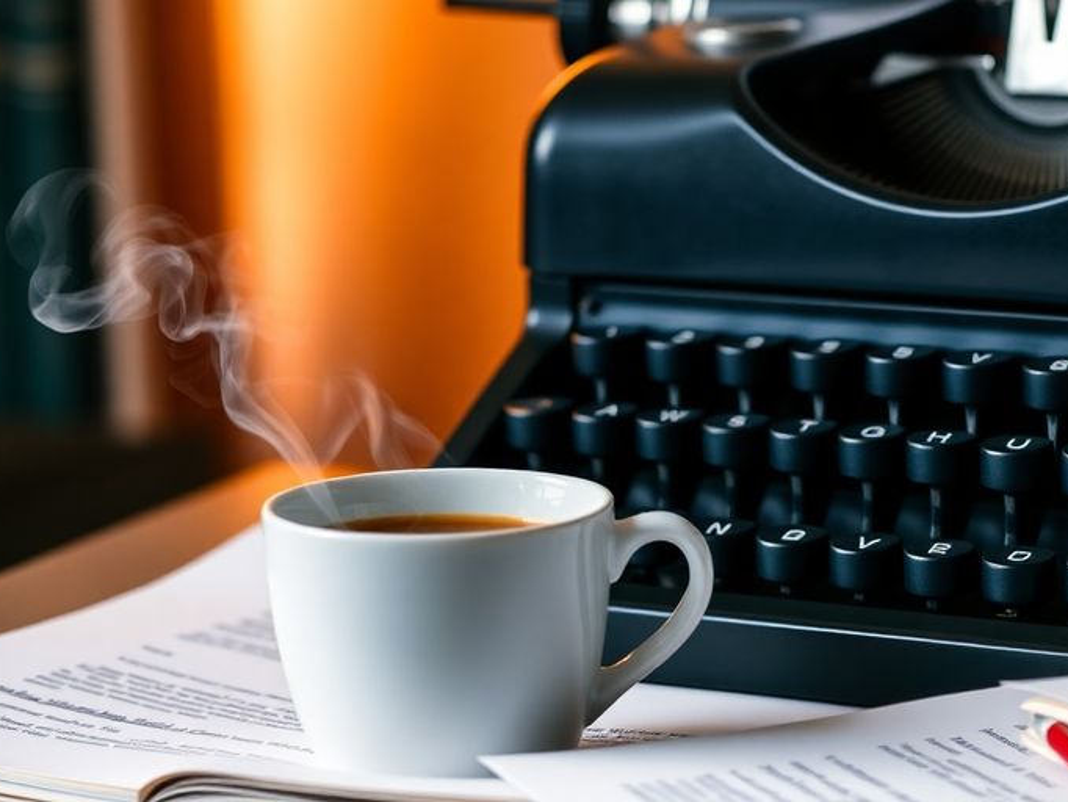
Operator: What's the straight distance from the cup rim located at (436,536) over to the typewriter keyboard located at (963,461) (cm)?
Robot: About 18.8 centimeters.
Operator: How far does the camera sit from the cup handle (cm)?
Robot: About 73.6 centimeters.
Operator: Now determine: the typewriter keyboard or the cup rim, which is farther from the camera?
Robot: The typewriter keyboard.
Operator: is point (619,431) behind the white ceramic cup located at (459,616) depth-wise
Robot: Yep.
Operator: How far does the camera sit from point (445,592) (cm)?
Robot: About 69.2 centimeters.
Operator: what depth is point (591,155) at
Use cm.
Robot: About 91.8 centimeters.
Operator: Camera-to-point (356,624) range (cm)?
Robot: About 69.5 centimeters.
Operator: I'd like to know the distance between point (356,624) and point (445,592). Use cm.
Robot: About 2.3 centimeters.
